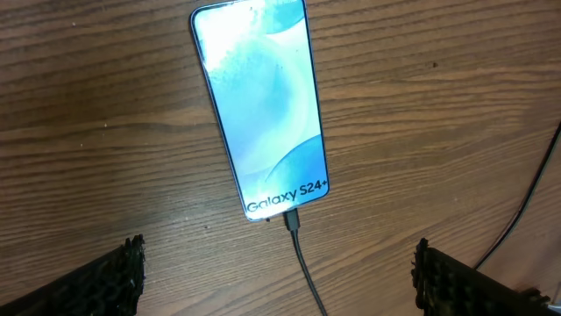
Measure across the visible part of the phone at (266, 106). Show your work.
True size ≈ 7.5 cm
Endpoints: (216, 116), (317, 98)
Apparent size = √((317 - 216)² + (116 - 98)²) = 103 px
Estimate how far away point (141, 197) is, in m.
0.204
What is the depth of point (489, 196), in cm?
33.5
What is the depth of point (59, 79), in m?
0.165
